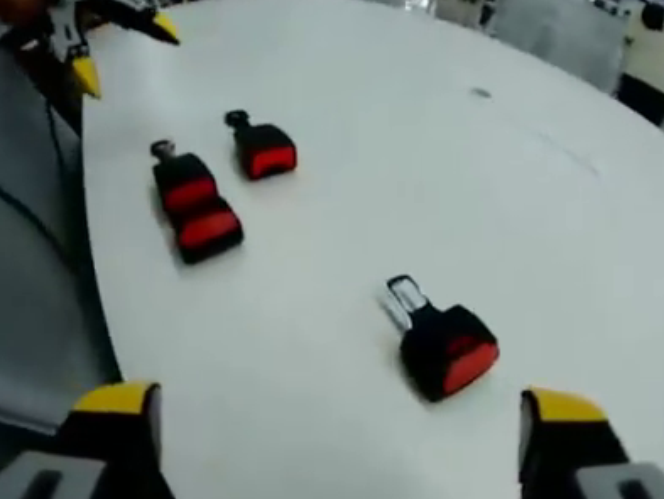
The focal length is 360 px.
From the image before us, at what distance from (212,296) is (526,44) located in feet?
11.62

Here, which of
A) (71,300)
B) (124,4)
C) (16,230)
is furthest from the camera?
(124,4)

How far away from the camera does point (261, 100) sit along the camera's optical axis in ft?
1.56

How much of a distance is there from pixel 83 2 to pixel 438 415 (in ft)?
1.70

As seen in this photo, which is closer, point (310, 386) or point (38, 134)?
point (310, 386)

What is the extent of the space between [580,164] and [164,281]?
54.2 centimetres

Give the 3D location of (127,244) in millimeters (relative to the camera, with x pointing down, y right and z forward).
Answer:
(-3, -176, 272)

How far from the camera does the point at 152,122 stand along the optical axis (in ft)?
1.40

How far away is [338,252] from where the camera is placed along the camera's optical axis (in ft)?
0.92

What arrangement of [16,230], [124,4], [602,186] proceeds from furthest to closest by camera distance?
[602,186]
[124,4]
[16,230]

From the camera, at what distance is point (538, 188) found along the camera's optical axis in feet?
1.19

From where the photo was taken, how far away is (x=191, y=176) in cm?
28.6

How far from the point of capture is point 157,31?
0.31 meters

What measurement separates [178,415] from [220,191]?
21.0 centimetres

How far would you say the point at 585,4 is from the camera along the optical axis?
2.07 meters

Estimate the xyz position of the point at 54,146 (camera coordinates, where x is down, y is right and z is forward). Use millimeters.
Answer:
(-124, -342, 330)

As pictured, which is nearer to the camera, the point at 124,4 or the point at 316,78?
the point at 124,4

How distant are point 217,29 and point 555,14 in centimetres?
316.4

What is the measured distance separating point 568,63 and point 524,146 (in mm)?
2880

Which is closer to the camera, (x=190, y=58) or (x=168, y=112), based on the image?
(x=168, y=112)

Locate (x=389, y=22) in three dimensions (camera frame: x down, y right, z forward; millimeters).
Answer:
(-729, 191, 977)

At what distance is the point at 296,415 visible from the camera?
19.1 cm

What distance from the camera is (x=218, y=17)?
100.6cm
